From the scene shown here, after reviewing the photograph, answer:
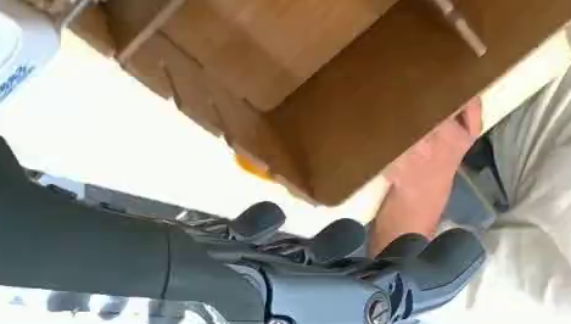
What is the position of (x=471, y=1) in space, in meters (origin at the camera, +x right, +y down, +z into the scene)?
(0.078, -0.067, 0.209)

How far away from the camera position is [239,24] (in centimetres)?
22.1

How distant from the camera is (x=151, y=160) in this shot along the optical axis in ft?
1.213

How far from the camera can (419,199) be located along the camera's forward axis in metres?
0.543

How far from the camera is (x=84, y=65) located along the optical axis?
0.283 m

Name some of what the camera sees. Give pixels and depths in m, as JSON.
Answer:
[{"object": "box", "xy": [392, 67], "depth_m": 0.222}]

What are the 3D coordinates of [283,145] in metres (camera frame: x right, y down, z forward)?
(-0.001, -0.008, 0.242)

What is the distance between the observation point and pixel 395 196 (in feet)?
1.821

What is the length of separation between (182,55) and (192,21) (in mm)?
15

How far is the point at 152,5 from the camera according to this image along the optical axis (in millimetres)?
171

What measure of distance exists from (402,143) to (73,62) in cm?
17.7

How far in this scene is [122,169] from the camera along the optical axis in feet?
1.197

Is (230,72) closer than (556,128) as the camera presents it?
Yes

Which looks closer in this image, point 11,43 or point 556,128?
point 11,43

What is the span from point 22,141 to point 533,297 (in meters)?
0.564

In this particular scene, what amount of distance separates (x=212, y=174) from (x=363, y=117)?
0.214 m

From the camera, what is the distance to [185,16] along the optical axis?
0.213 metres

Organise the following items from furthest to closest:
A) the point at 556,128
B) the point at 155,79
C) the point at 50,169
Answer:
the point at 556,128 → the point at 50,169 → the point at 155,79
